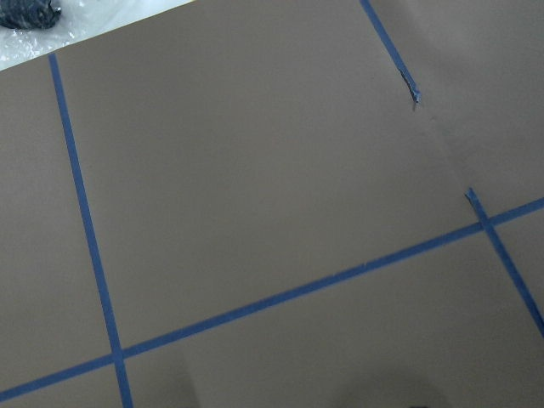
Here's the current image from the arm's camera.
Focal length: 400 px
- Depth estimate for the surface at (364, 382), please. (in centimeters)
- 33 cm
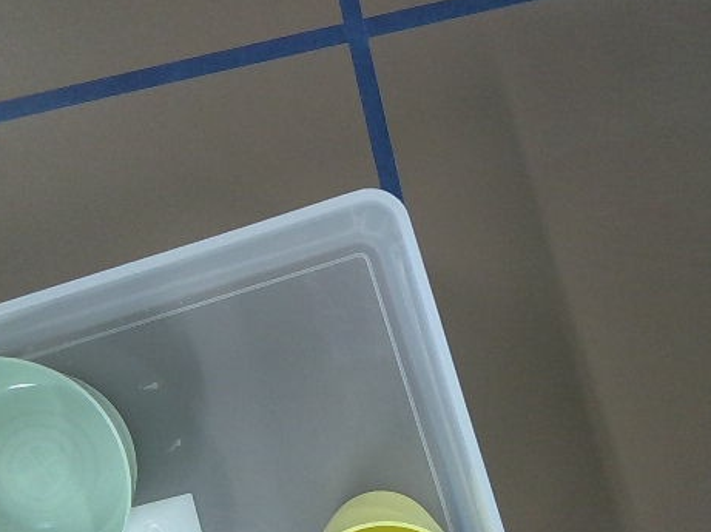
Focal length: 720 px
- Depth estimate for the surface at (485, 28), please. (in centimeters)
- 37 cm
